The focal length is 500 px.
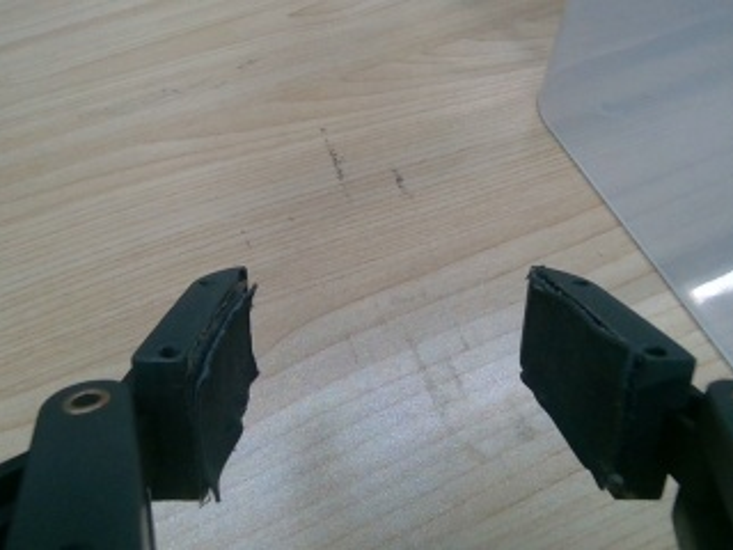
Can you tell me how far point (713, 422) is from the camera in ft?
0.212

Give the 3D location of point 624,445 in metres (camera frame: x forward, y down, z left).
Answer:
(0.075, 0.025, -0.038)

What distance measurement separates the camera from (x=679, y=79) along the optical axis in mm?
141

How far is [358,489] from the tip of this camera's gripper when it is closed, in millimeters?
64

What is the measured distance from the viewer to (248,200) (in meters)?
0.196

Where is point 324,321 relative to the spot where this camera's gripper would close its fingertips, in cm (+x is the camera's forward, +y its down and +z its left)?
(5.7, 0.9, 1.8)

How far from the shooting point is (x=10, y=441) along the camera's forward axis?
0.155m

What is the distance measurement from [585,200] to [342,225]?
91 millimetres

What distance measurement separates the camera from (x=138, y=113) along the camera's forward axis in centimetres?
22.1

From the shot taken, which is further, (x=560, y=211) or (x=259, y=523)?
(x=560, y=211)

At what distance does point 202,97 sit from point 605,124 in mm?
168

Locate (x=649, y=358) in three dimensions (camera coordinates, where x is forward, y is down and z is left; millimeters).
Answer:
(70, 11, -39)

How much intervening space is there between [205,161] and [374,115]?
7.5cm

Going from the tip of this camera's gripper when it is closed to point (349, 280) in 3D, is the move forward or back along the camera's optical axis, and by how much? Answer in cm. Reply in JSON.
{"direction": "forward", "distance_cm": 6.4}

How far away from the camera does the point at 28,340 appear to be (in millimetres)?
171

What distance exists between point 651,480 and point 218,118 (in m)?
0.204

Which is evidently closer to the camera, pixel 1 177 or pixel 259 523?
pixel 259 523

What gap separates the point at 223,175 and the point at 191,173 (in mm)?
14

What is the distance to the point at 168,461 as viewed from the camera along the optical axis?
71mm

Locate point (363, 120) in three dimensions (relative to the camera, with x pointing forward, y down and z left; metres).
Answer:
(0.213, -0.066, 0.002)

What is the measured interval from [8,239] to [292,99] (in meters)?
0.132

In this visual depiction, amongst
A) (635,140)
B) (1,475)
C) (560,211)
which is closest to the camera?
(1,475)

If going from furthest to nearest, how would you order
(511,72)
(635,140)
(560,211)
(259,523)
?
(511,72), (560,211), (635,140), (259,523)

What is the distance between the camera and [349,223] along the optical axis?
0.621 feet

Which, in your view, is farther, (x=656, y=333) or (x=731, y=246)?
(x=731, y=246)

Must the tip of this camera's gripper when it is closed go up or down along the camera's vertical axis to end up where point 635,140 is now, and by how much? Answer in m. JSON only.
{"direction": "up", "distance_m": 0.050}

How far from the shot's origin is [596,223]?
18.5 cm
